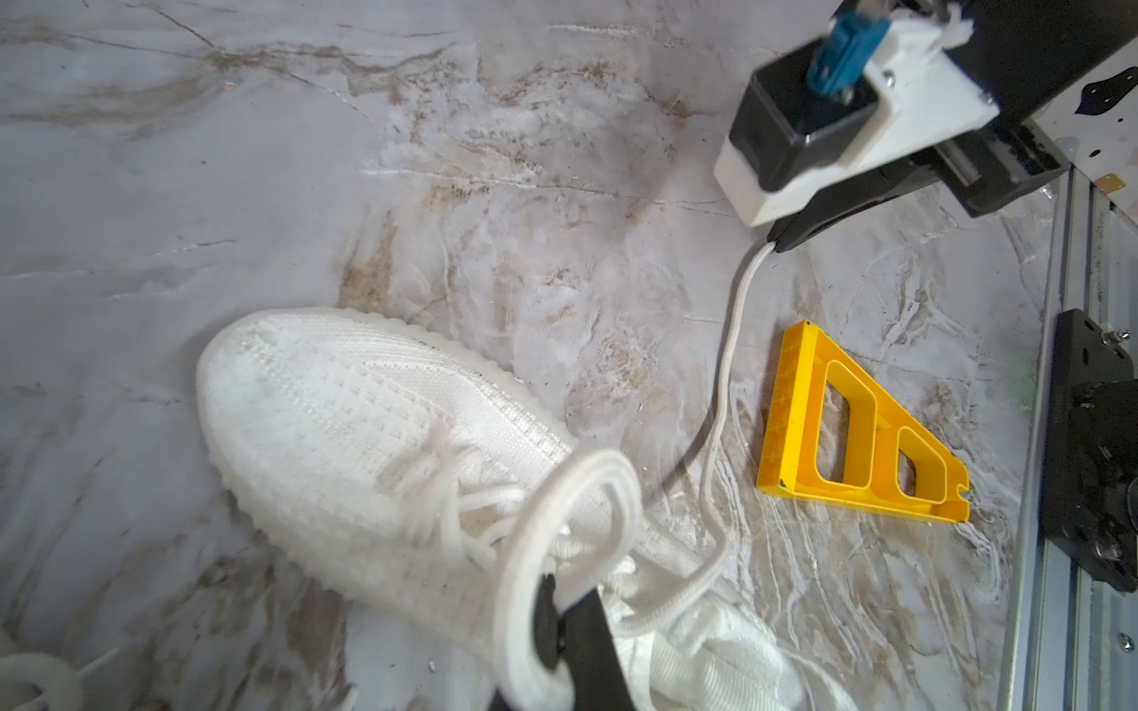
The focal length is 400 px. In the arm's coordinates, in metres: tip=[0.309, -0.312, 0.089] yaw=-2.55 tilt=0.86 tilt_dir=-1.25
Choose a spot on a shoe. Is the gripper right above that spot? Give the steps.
Shoe: at (397, 463)
Where the gripper would land: (508, 567)
Error right in the picture ≈ -0.045 m
Error up in the picture ≈ 0.032 m
Picture right, in the arm's axes = (cos(yaw), sin(yaw)) = (cos(-2.55), sin(-2.55)) = (-0.830, -0.558)
Picture up, in the arm's axes = (-sin(yaw), cos(yaw)) = (0.558, -0.830)
Move = error right × picture right + error up × picture up = -0.045 × (-0.830, -0.558) + 0.032 × (0.558, -0.830) = (0.055, -0.001) m
Goal = tip + move = (0.309, -0.312) + (0.055, -0.001) = (0.364, -0.313) m
Distance to move = √(0.055² + (-0.001)²) = 0.055 m
Lined up (within 0.02 m)? 0.055 ≥ 0.02, so no
